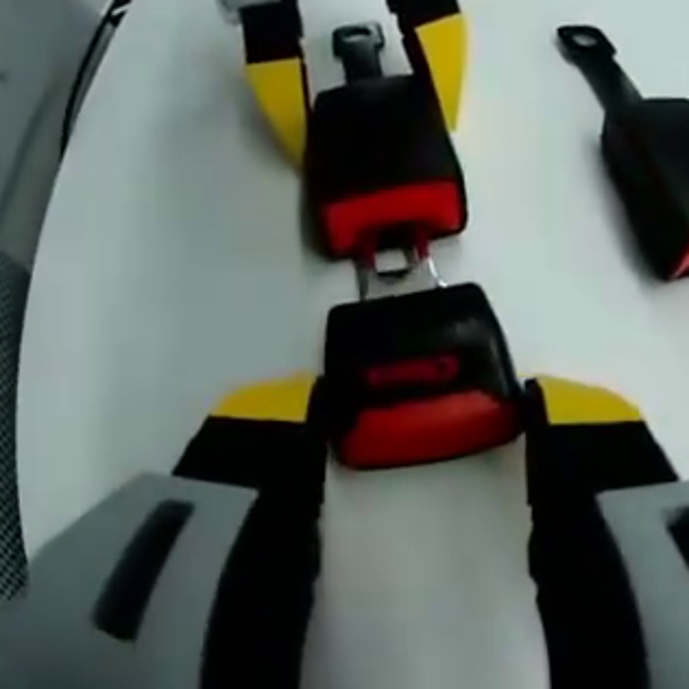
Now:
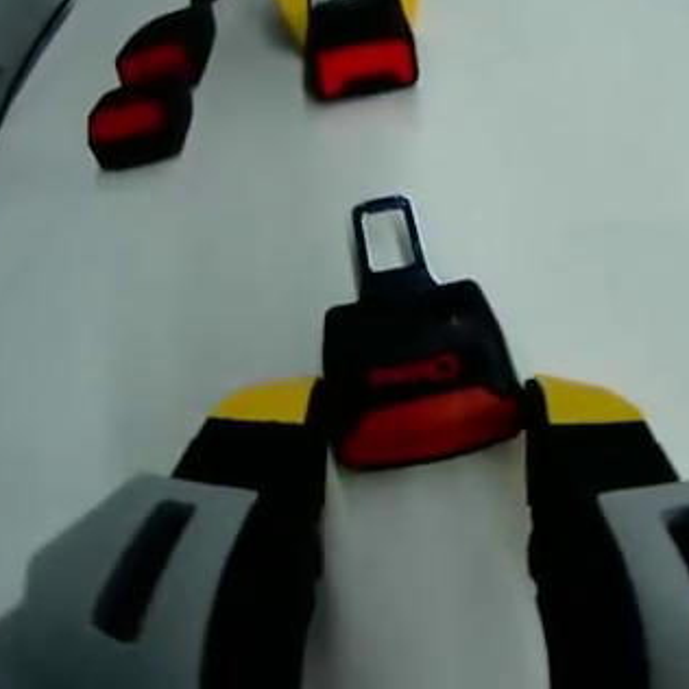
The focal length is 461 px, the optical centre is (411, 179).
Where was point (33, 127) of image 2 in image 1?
[108, 263]
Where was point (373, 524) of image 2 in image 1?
moved
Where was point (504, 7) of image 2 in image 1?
out of view
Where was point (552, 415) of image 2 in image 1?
on the gripper
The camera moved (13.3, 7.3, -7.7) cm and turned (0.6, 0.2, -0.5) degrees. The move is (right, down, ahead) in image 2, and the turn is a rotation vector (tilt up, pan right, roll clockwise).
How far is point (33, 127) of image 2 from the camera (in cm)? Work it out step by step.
Same point in image 1: (108, 263)
Lens distortion: too large to triangulate
Estimated depth: about 23.9 cm
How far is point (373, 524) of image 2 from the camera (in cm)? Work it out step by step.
Same point in image 1: it moved, so can't triangulate
Estimated depth: about 10.1 cm
